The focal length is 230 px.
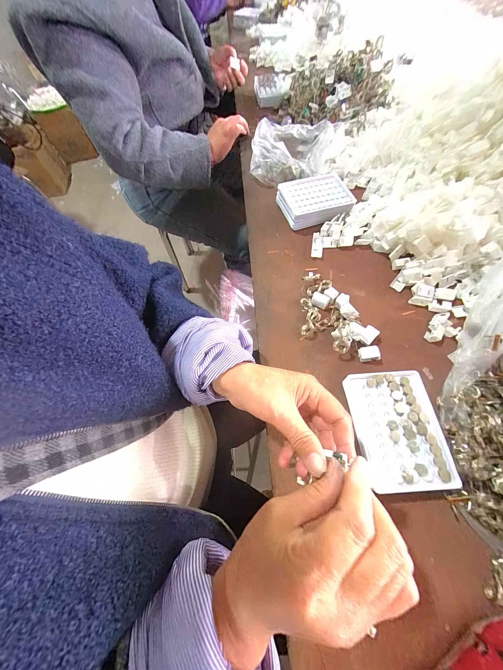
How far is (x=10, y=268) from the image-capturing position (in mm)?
157

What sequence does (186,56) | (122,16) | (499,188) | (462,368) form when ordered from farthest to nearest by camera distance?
(186,56), (122,16), (499,188), (462,368)

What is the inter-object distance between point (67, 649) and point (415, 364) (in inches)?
16.99

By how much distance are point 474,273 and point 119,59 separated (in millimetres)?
820

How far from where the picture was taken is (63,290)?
0.586 ft

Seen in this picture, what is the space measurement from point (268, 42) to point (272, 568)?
1.50 metres

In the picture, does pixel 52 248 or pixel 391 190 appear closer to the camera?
pixel 52 248

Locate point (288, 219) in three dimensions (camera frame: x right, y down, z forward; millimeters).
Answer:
(74, -229, 452)

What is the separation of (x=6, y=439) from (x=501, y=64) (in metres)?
0.84

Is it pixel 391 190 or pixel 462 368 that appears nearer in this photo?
pixel 462 368

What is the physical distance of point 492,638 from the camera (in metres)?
0.21

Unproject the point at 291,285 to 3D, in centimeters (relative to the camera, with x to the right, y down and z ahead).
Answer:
(7.2, -8.8, 40.6)

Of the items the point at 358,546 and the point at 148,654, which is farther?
the point at 148,654

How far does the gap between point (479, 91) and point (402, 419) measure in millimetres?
614

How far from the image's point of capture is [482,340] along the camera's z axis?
0.31 metres

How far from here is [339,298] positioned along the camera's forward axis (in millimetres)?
364

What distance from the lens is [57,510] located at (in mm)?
170

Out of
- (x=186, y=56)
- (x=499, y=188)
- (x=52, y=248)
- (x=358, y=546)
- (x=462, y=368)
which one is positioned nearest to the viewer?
(x=358, y=546)

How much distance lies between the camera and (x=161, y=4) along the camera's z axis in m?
0.54

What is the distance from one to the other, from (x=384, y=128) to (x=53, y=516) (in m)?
0.83

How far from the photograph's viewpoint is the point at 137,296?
28.7cm

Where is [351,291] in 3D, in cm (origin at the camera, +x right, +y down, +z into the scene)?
(17.4, -7.7, 39.7)

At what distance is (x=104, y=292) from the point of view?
0.21 metres
